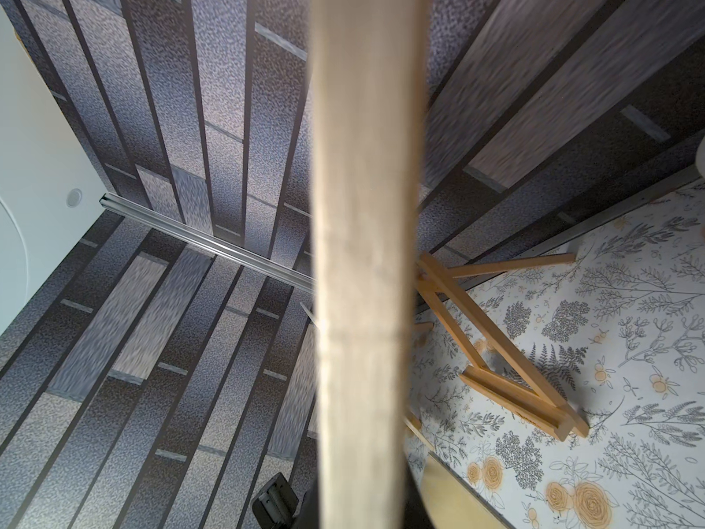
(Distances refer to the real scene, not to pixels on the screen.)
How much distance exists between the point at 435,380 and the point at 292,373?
0.428m

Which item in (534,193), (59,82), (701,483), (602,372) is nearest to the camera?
(701,483)

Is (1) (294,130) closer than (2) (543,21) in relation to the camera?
No

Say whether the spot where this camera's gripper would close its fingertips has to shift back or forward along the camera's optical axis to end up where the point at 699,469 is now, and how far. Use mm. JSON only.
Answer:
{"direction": "forward", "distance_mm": 155}

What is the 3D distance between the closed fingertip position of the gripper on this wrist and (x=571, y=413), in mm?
368

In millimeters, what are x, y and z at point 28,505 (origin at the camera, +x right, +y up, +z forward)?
(-662, -459, 619)

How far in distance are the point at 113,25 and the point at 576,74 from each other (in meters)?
0.614

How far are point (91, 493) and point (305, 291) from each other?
653 millimetres

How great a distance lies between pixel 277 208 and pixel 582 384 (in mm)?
631

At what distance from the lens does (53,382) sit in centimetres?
69.2

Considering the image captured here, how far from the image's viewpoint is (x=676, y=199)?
1.125 feet

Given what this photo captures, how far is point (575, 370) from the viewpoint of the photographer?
0.382 meters

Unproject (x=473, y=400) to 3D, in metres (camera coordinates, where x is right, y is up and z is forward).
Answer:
(0.223, -0.231, 0.535)

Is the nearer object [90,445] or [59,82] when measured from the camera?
[59,82]

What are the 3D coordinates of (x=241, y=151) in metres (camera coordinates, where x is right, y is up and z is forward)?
(-0.212, 0.203, 0.577)

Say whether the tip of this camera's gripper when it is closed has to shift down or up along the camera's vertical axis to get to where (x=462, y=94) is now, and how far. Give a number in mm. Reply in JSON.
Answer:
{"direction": "up", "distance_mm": 259}

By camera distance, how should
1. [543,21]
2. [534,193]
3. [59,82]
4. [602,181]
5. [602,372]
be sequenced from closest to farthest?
[543,21] → [602,372] → [602,181] → [534,193] → [59,82]

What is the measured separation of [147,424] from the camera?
0.725 metres

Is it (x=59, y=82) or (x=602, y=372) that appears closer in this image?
(x=602, y=372)

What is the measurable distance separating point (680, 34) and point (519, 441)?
1.568 feet

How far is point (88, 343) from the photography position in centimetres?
73.7

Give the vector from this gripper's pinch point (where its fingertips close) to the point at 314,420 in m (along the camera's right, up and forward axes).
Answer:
(-0.111, -0.372, 0.767)

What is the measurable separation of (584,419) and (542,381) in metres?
0.071

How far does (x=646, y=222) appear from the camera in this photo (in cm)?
36.5

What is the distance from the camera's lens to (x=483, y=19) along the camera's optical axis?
321mm

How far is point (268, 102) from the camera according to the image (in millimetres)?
474

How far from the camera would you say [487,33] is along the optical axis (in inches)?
12.98
